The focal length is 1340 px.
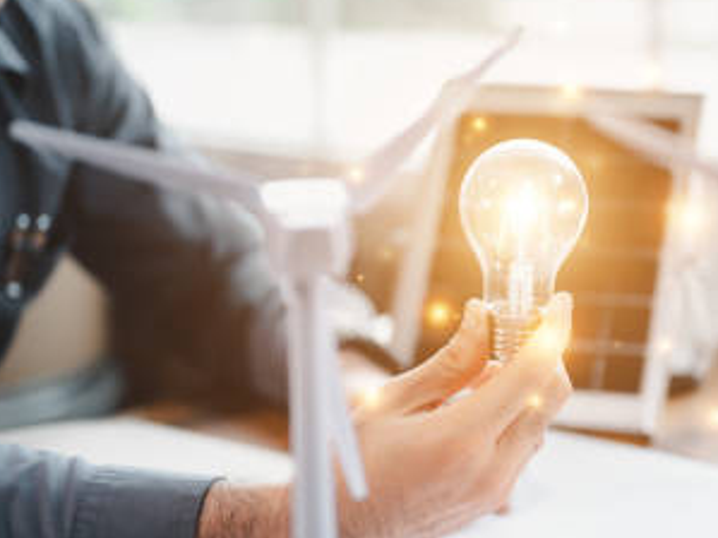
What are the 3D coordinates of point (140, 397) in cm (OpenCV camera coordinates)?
(-34, 20, 215)

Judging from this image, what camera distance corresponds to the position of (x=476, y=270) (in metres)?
1.21

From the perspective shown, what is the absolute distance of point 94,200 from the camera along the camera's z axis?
1.52 metres

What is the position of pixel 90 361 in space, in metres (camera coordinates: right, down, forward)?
(-0.42, 0.14, 2.14)

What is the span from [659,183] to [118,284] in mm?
704

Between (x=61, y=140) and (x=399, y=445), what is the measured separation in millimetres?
275

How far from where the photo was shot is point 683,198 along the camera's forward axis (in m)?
1.21

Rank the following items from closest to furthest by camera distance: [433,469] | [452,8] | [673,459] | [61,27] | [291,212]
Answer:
[291,212] → [433,469] → [673,459] → [61,27] → [452,8]

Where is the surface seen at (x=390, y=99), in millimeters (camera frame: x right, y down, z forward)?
(63, -337, 2683)

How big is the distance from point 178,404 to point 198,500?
1.53 feet

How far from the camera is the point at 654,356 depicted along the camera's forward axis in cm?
119

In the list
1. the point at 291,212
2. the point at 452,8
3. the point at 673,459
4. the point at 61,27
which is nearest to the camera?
the point at 291,212

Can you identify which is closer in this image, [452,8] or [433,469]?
[433,469]

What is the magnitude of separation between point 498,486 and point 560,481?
11.9 inches

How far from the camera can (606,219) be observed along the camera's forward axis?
1211 mm

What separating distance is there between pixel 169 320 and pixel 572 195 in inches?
32.5

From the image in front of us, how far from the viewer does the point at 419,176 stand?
149 centimetres

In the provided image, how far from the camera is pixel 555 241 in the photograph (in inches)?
34.1

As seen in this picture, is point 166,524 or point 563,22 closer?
point 166,524

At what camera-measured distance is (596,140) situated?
1216 millimetres

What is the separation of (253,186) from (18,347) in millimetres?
1481

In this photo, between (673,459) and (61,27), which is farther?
(61,27)

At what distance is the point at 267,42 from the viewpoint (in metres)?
4.12
